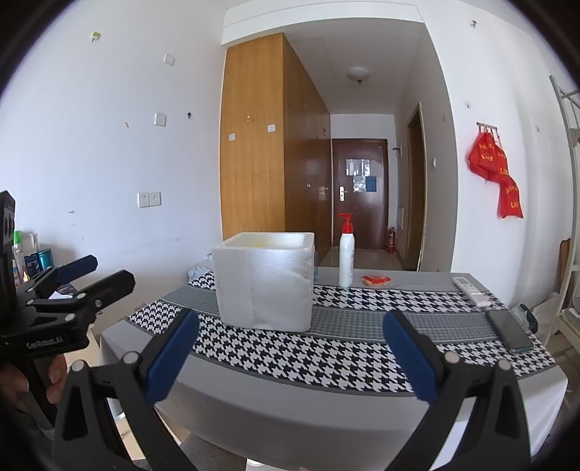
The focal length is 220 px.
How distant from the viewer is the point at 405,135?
2549 millimetres

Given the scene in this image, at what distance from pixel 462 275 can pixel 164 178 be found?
1.63 meters

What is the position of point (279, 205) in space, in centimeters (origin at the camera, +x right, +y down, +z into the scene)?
(-8.2, -31.4, 167.7)

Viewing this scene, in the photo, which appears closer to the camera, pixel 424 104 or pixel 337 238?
pixel 424 104

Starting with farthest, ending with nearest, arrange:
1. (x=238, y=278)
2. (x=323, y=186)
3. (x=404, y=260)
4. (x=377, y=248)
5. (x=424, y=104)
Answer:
(x=377, y=248) > (x=323, y=186) > (x=404, y=260) > (x=424, y=104) > (x=238, y=278)

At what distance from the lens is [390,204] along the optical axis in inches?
144.03

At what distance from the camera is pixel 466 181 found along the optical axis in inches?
43.15

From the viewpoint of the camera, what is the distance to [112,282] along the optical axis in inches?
4.60

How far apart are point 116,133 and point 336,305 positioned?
1329 mm

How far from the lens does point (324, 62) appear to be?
6.028 feet

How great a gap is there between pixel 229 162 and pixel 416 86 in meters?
2.14

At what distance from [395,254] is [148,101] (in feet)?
12.61

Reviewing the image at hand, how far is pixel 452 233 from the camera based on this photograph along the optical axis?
1251 millimetres

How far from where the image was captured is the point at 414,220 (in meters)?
2.58

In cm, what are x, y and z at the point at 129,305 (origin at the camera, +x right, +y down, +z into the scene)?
(-93.5, 34.7, 101.4)

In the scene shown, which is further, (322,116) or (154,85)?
(322,116)

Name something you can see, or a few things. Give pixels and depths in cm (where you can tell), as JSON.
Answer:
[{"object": "dark phone", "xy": [509, 330]}, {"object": "remote control", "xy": [471, 290], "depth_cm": 44.7}]

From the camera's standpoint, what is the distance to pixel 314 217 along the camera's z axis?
2.66 meters
